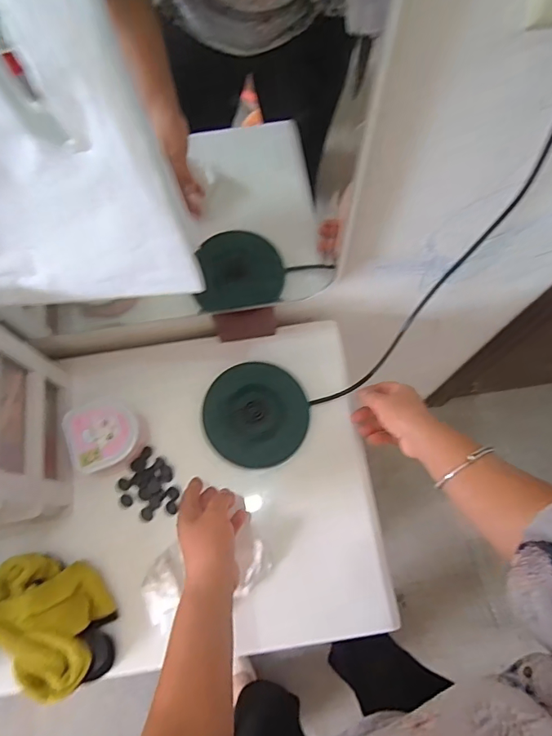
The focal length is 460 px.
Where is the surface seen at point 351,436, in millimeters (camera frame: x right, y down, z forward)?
(99, 91, 606)

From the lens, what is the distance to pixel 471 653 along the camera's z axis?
3.741ft

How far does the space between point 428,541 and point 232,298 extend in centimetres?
91.9

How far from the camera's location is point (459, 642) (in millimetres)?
1156

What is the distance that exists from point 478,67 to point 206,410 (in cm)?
46.1

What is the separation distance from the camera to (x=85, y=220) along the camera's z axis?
341mm

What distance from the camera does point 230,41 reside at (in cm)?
69.4

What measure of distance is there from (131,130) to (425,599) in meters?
1.297

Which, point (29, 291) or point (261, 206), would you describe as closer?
point (29, 291)

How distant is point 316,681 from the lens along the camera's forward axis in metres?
1.142

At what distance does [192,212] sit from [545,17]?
50.0 centimetres

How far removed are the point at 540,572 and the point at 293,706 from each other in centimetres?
95.9

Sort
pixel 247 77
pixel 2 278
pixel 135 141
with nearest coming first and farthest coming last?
pixel 135 141
pixel 2 278
pixel 247 77

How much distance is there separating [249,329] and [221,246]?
126 millimetres

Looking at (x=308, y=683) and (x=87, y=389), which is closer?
(x=87, y=389)

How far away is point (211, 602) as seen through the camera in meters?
0.411

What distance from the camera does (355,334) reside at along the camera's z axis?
0.635m

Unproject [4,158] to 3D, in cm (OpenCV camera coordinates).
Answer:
(-16.5, -12.8, 28.1)

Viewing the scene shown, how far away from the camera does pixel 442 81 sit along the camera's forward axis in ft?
1.096

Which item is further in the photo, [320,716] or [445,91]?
[320,716]

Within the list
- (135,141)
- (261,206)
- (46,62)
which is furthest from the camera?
(261,206)

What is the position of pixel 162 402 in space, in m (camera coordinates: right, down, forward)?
(-0.155, 0.047, 0.625)

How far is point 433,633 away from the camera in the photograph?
1191mm
